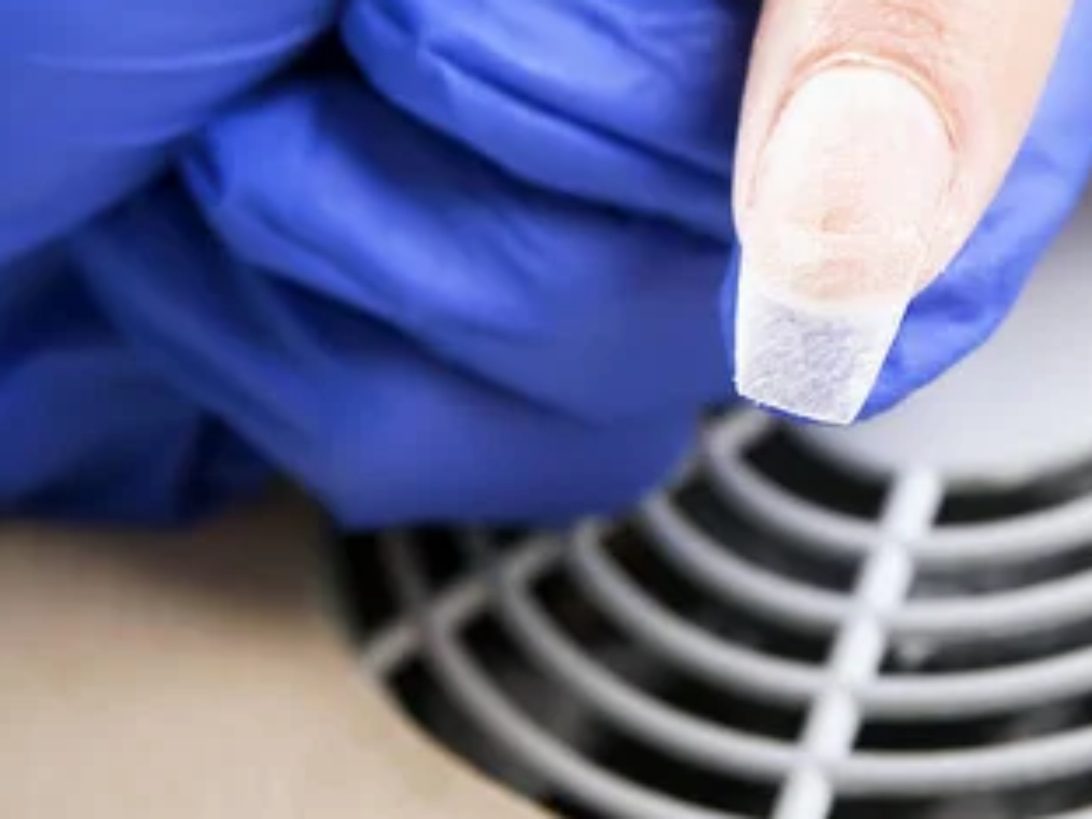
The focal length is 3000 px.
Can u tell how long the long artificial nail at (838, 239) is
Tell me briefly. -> around 2.0 cm
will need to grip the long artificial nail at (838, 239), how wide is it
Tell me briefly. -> Something like 1.1 cm.
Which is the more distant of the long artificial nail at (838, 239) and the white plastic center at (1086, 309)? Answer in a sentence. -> The white plastic center is deeper.
